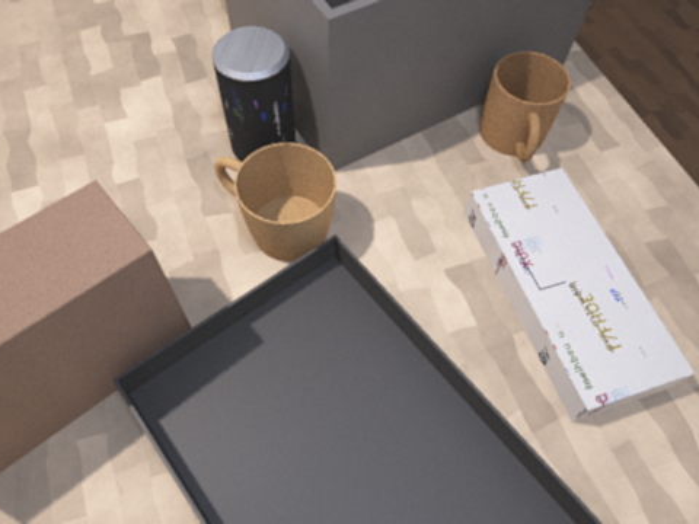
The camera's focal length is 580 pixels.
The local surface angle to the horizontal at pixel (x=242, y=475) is 0 deg.
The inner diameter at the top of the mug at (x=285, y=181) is 81 millimetres.
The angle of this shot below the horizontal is 60 deg.
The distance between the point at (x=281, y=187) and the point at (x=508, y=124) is 229 millimetres.
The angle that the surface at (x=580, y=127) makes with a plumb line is 90 deg.
